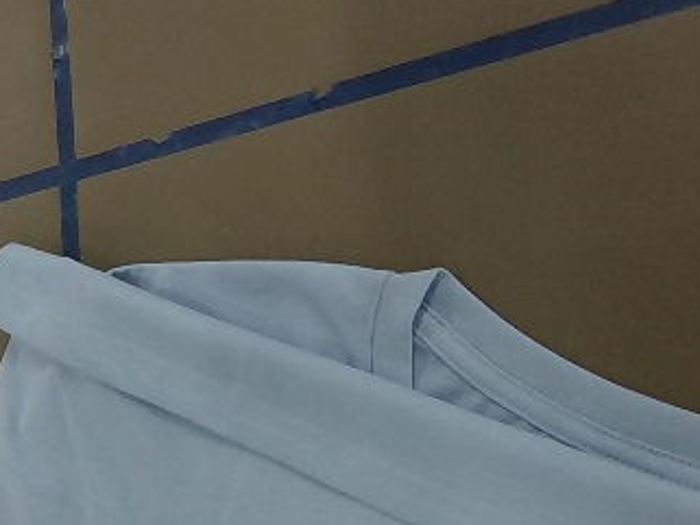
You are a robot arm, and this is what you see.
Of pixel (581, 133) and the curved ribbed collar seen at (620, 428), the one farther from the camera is pixel (581, 133).
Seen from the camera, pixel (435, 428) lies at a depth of 12.9 inches.
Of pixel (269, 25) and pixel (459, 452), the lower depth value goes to pixel (459, 452).
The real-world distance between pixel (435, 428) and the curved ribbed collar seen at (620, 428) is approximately 2.2 inches.
